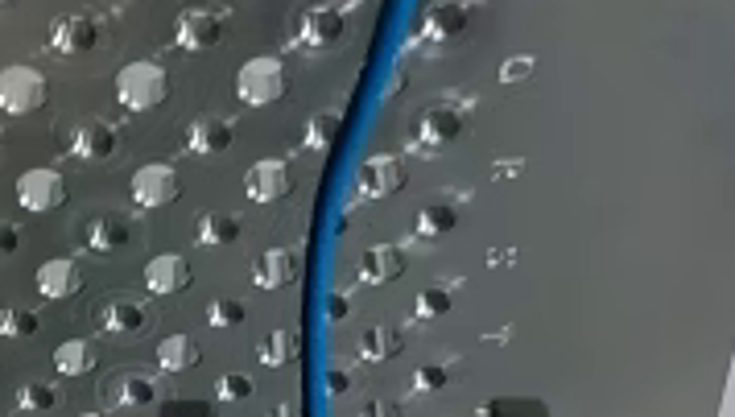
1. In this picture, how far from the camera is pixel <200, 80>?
20.9 cm.
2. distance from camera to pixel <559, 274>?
23.9 cm.
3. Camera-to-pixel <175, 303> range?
23.6 cm.
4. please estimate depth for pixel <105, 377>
24.5 cm.
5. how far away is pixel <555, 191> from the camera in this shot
22.7 cm.
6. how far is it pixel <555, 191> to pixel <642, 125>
1.9 cm.
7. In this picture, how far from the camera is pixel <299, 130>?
21.6 cm.
